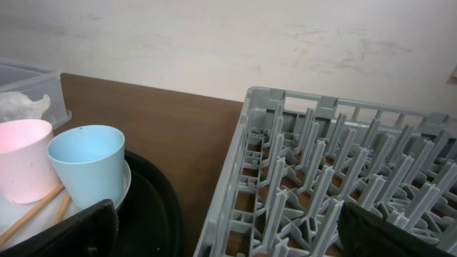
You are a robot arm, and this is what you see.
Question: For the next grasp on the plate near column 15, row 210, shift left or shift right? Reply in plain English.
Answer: To bring the tool in line with the plate near column 15, row 210, nudge it left.

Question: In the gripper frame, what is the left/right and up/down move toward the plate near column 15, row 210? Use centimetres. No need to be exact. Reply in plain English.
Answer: In the end effector's frame, pointing the fingers straight at the plate near column 15, row 210 calls for a shift of 25 centimetres left and 13 centimetres down.

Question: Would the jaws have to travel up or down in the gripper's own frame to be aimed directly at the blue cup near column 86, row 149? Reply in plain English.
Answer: For pointing at the blue cup near column 86, row 149, the required vertical shift in the gripper's own frame is down.

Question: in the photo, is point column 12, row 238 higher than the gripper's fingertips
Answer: No.

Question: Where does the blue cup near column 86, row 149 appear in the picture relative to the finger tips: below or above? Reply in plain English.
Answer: In the picture, the blue cup near column 86, row 149 is above the finger tips.

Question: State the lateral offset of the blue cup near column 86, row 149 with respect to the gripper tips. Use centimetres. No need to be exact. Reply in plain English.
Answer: The side-to-side move that centers the gripper on the blue cup near column 86, row 149 is 19 centimetres left.

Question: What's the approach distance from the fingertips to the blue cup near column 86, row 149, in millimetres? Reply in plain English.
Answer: The gripper's remaining advance to be level with the blue cup near column 86, row 149 is 192 millimetres.

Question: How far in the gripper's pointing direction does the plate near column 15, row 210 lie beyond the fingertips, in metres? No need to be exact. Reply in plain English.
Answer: The gripper's remaining advance to be level with the plate near column 15, row 210 is 0.14 metres.

